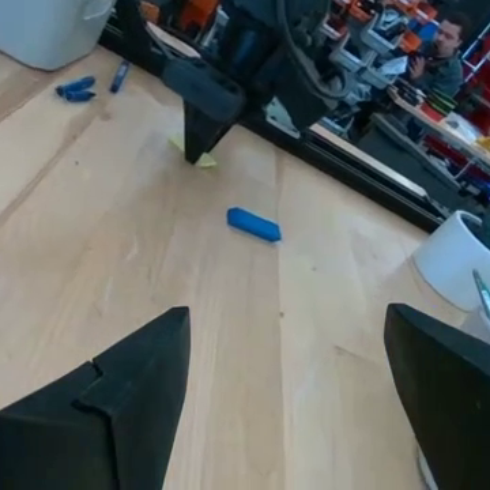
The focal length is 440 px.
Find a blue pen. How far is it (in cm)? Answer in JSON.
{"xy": [125, 63], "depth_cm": 48.8}
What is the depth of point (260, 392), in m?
0.259
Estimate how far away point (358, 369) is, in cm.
32.2
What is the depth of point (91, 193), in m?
0.308
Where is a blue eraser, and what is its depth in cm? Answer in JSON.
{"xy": [247, 222], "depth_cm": 37.5}
